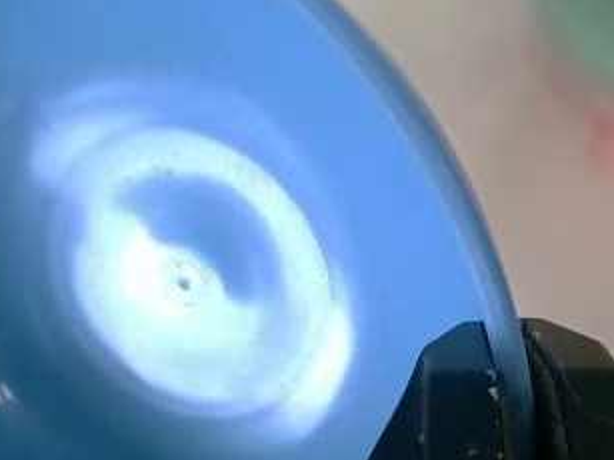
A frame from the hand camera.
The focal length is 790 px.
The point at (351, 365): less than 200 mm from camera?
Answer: Yes.
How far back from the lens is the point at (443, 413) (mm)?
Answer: Around 70 mm.
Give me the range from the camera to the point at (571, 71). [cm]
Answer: 21.5 cm, roughly.
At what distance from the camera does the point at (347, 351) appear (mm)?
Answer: It's roughly 125 mm from the lens.
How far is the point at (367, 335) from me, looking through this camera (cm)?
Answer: 12.2 cm or so.
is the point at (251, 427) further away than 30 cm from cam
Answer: No.
